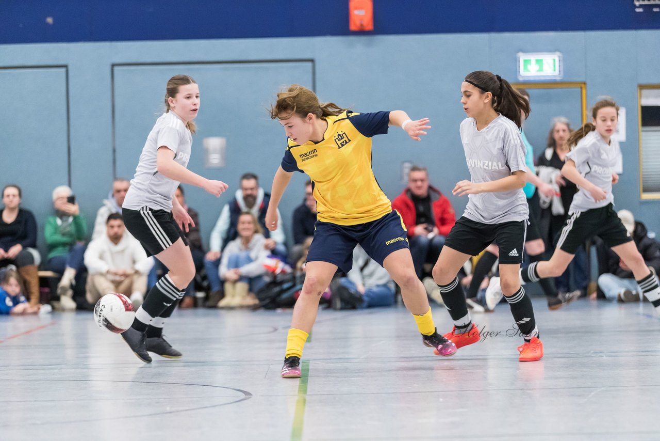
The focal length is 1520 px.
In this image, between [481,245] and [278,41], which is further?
[278,41]

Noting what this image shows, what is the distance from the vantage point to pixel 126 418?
662cm

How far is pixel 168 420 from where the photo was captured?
6.50 meters

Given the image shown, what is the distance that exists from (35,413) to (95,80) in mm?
13588

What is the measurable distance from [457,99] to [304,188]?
2.33 meters

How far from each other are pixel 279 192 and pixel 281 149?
10939mm

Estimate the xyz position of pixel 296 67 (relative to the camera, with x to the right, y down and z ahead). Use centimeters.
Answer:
(-45, -202, 2009)

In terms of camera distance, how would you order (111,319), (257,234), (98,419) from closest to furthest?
1. (98,419)
2. (111,319)
3. (257,234)

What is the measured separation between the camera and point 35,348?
11625 mm

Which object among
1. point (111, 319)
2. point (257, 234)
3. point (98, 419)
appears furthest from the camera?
point (257, 234)

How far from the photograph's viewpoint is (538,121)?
65.3 ft

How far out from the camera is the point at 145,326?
9750 mm

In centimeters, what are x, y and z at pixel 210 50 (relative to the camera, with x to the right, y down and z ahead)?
(-158, -225, 2008)

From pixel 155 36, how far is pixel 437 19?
12.3 feet

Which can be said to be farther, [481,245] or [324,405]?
[481,245]

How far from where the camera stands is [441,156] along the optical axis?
20.0 m

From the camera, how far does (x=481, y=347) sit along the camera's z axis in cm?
1050

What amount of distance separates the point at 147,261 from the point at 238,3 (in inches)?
168

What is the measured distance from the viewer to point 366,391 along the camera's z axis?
298 inches

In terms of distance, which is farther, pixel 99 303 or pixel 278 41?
pixel 278 41

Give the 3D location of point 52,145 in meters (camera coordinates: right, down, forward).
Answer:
(-3.70, -0.99, 20.27)

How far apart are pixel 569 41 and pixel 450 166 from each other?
2.26 metres

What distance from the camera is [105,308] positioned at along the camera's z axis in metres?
9.28
